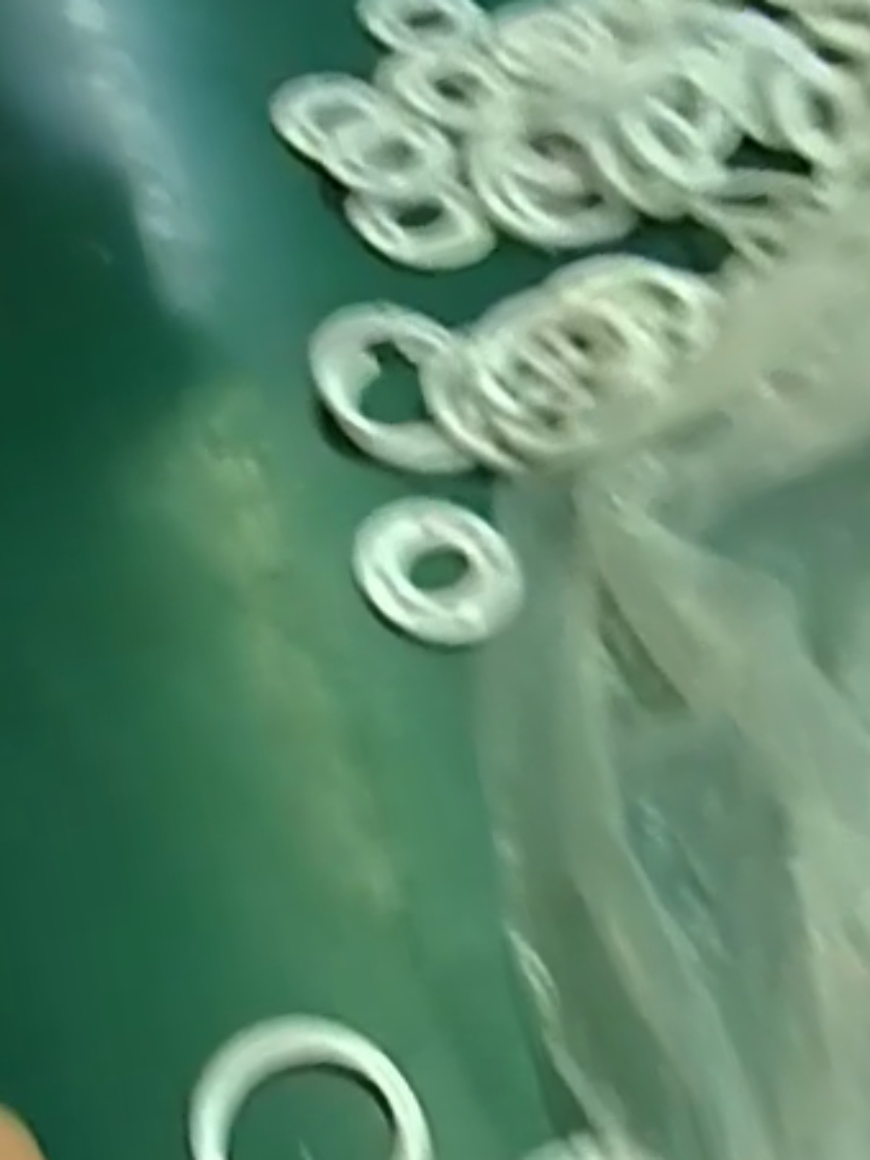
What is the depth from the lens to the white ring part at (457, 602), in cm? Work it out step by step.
Edges: (352, 574), (523, 575)
Actual size parallel to the image plane ≈ 4.9 cm
Apparent size = sqrt((523 - 352)^2 + (575 - 574)^2) = 171 px
Focal length ≈ 1560 px
Depth = focal length * actual size / apparent size = 1560 * 4.9 / 171 = 44.7 cm
